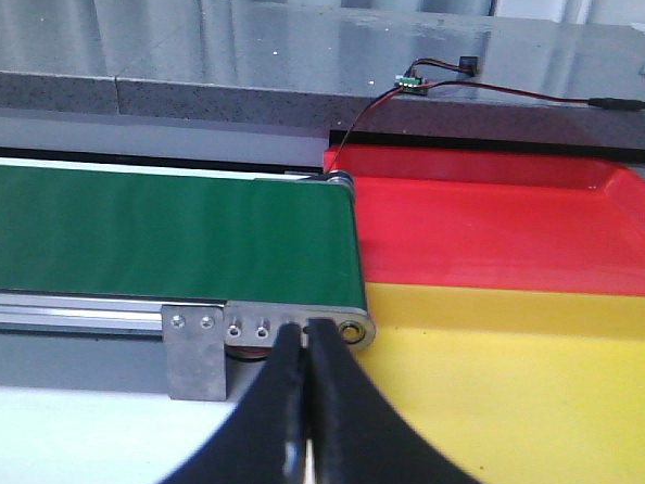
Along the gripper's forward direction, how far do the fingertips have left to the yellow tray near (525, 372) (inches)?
7.5 in.

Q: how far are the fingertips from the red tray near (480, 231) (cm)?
41.5 cm.

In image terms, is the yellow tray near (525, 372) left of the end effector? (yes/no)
No.

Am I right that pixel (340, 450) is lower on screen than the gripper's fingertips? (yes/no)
Yes.

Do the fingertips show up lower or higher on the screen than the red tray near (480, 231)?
Lower.

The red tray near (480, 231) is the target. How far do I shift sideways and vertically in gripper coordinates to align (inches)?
Right 6.3 in, then down 4.6 in.

